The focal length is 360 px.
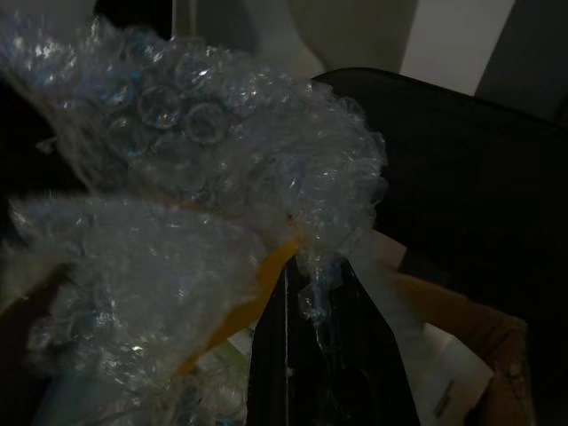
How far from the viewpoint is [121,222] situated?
12.6 centimetres

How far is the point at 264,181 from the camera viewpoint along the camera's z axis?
11.4 cm

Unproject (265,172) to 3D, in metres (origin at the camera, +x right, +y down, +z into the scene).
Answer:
(-0.006, -0.011, 0.114)

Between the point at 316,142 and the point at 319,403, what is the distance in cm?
7.6

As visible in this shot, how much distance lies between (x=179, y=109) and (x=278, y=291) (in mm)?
68

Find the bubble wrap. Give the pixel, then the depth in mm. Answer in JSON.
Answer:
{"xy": [177, 177], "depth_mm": 119}

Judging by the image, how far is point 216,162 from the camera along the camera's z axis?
118 mm

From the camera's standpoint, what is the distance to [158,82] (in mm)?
114

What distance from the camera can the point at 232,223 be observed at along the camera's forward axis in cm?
12.0

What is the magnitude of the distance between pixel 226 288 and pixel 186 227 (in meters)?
0.024

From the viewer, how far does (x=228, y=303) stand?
4.63 inches

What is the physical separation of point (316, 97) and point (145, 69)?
0.181 ft

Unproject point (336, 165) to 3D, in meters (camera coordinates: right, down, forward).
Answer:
(0.016, -0.012, 0.110)

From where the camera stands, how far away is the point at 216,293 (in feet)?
0.389

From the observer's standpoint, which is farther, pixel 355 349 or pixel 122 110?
pixel 122 110

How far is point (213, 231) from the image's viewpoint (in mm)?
121

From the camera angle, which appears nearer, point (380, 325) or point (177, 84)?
point (380, 325)

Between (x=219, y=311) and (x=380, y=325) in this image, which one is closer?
(x=380, y=325)
